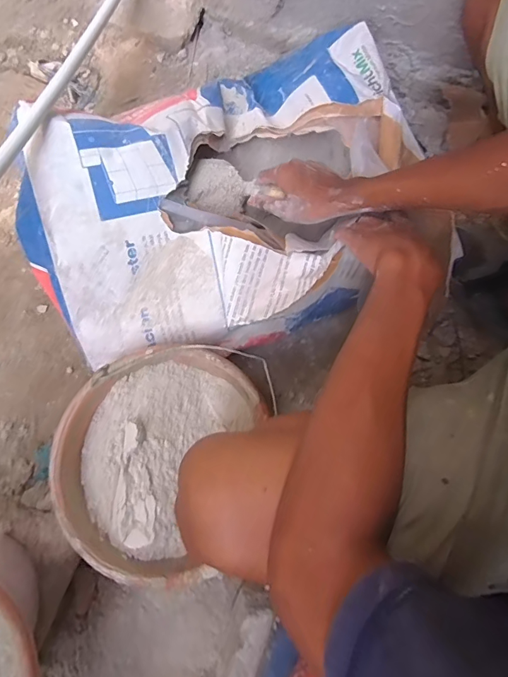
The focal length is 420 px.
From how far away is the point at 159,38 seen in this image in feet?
2.133

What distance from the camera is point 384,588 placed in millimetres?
254

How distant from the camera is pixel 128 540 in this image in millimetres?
485

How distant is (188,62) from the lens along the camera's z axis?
68.2cm

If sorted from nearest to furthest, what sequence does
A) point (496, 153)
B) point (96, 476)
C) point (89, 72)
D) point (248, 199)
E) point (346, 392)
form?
point (346, 392), point (496, 153), point (96, 476), point (248, 199), point (89, 72)

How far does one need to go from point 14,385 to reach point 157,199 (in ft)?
1.156

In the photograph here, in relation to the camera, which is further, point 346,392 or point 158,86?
point 158,86

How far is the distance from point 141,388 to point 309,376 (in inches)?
11.32

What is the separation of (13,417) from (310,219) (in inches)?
19.73

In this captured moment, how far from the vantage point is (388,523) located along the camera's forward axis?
0.971ft

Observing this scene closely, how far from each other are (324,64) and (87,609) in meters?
0.826

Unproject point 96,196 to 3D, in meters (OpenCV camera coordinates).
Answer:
(-0.190, -0.172, 0.481)

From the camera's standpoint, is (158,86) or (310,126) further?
(158,86)

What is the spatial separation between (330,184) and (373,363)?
282 mm

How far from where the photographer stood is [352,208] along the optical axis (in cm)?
50.1

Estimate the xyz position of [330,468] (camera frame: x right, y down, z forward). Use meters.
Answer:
(0.050, 0.083, 0.301)

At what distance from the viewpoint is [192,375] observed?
53.8 centimetres

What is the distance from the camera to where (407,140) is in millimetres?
584

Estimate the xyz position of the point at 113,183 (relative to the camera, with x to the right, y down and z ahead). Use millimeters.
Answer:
(-172, -189, 484)

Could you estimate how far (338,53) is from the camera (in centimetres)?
56.7

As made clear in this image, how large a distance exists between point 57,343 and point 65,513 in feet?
0.849

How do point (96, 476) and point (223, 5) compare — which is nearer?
point (96, 476)

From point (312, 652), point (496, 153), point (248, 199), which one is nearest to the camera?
point (312, 652)
